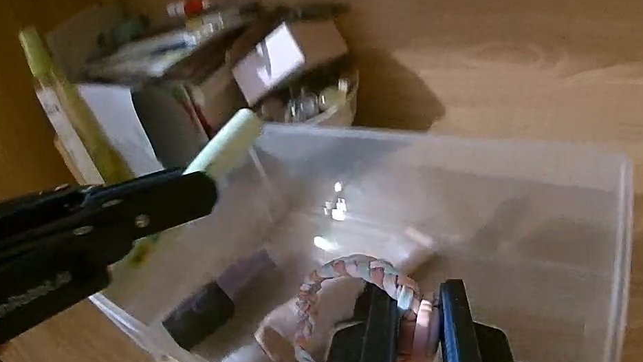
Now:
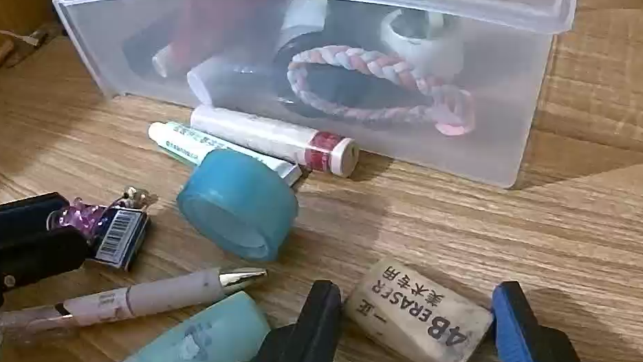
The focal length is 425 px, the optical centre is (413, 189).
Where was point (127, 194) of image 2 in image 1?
out of view
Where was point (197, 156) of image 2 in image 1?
out of view
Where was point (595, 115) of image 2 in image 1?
out of view
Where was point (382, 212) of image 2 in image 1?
out of view
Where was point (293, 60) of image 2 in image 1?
out of view
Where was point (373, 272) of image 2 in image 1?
out of view
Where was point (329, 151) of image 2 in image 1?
out of view
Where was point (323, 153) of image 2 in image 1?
out of view
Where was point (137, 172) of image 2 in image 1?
out of view
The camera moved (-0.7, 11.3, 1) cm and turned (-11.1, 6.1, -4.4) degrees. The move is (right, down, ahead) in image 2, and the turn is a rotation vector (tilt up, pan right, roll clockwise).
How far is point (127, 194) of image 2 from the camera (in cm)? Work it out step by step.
In image 1: out of view, so can't triangulate
Depth by eye: about 16.3 cm
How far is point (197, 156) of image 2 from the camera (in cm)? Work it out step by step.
In image 1: out of view, so can't triangulate
Depth by eye: about 16.2 cm
